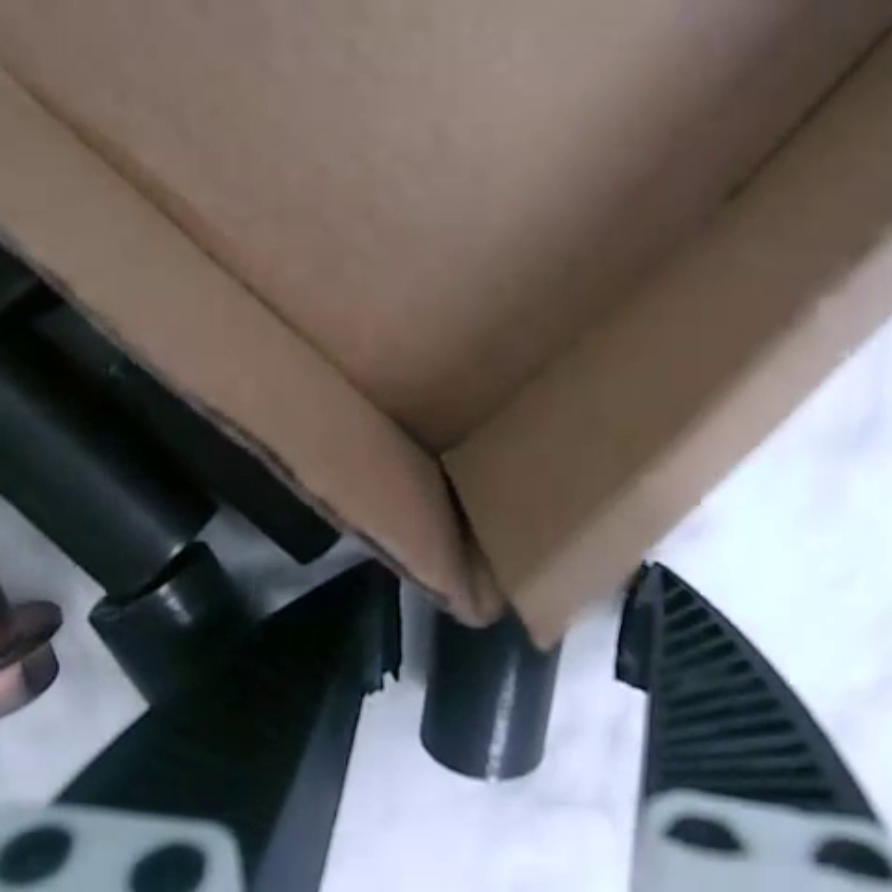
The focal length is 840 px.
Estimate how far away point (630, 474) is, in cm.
8.3
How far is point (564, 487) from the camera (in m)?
0.091
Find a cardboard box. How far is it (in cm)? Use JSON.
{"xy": [452, 281], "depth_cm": 11.7}
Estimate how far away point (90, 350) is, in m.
0.110
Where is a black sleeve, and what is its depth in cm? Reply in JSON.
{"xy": [487, 699], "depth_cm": 11.4}
